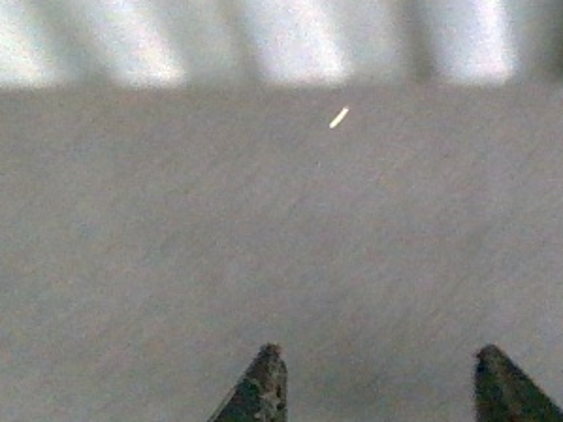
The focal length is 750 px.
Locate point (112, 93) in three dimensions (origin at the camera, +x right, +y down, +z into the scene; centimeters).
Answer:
(-13.6, -9.5, 61.1)

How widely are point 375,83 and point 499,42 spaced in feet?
0.296

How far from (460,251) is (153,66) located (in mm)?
304

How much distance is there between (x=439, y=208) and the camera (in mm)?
439

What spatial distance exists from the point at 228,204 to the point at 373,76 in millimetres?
145

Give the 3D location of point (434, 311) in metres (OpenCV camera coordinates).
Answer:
(0.081, 0.053, 0.395)

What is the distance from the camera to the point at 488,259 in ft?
1.335

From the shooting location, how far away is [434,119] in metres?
0.491

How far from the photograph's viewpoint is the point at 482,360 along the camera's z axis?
0.310ft

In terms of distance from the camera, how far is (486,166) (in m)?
0.450

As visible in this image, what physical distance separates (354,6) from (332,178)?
0.135 m

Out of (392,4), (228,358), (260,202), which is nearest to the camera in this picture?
(228,358)

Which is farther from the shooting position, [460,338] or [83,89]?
[83,89]

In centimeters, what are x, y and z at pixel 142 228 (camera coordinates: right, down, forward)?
(-9.1, 1.2, 49.8)

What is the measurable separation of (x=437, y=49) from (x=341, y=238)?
17.3cm

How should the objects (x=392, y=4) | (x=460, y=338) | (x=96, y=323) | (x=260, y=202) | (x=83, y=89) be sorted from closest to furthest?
1. (x=460, y=338)
2. (x=96, y=323)
3. (x=260, y=202)
4. (x=392, y=4)
5. (x=83, y=89)

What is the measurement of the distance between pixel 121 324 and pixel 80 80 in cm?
26.9

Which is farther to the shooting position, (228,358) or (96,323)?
(96,323)

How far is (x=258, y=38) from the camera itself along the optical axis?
1.836 feet

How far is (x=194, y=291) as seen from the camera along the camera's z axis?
1.475ft

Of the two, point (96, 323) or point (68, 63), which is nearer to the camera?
point (96, 323)

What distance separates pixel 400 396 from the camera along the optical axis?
0.369 m

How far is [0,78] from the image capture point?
65.8 centimetres
